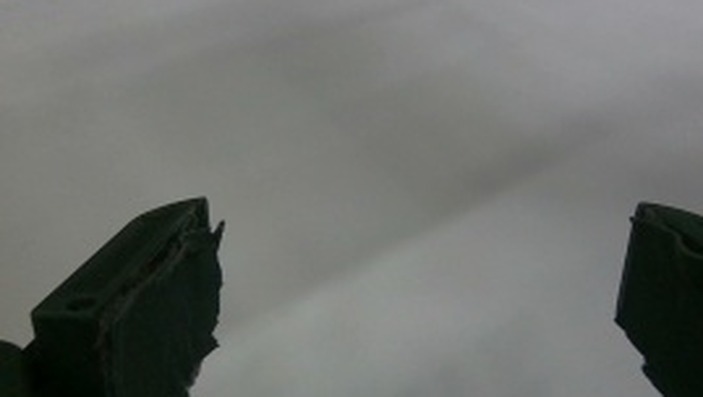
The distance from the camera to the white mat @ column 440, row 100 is 0.297 m.
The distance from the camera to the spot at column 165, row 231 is 0.084 m.
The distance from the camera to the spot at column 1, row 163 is 0.252 m.
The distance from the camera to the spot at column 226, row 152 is 0.261 m.
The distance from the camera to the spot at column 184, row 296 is 0.083 m.
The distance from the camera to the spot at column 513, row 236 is 0.228 m.
